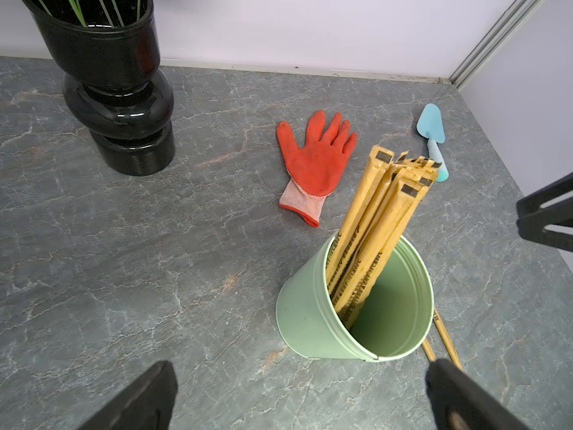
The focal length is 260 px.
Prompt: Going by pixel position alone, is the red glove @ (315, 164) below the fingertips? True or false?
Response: False.

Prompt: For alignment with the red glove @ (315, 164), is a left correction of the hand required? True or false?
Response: False.

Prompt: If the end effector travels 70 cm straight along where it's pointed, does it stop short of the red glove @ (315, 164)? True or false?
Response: False.

